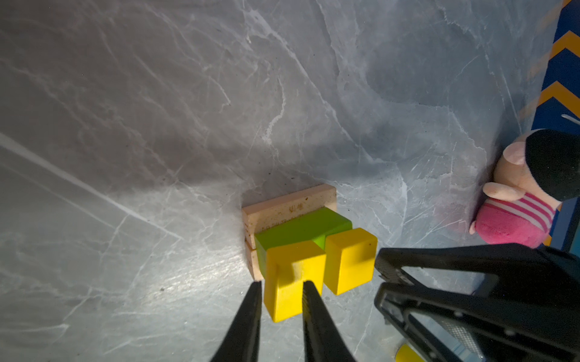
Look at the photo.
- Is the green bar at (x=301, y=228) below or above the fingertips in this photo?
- above
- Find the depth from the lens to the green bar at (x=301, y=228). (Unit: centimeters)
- around 13.7cm
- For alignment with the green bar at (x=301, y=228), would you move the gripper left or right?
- right
